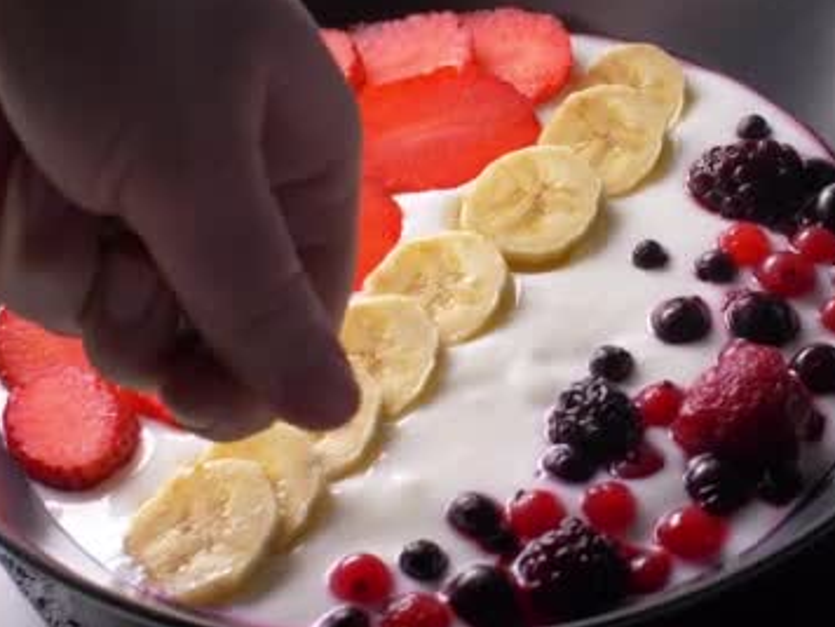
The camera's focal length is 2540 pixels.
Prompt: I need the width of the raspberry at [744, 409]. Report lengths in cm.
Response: 1.9 cm

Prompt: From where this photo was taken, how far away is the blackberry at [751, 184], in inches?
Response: 19.3 in

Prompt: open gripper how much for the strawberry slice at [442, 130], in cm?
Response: 2.3 cm

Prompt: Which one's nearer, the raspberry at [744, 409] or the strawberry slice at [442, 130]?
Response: The raspberry

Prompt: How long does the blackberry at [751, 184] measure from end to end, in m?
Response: 0.025 m

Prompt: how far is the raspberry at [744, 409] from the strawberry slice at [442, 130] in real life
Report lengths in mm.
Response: 108 mm

